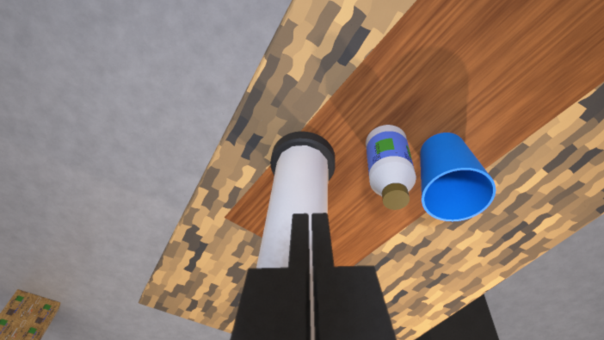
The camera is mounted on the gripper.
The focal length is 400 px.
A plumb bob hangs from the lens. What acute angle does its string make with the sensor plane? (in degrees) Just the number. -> 52
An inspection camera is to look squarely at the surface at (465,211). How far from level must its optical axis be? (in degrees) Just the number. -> 8
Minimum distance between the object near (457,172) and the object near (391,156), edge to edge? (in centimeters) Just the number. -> 1.0
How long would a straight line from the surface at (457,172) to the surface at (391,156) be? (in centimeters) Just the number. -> 12.8
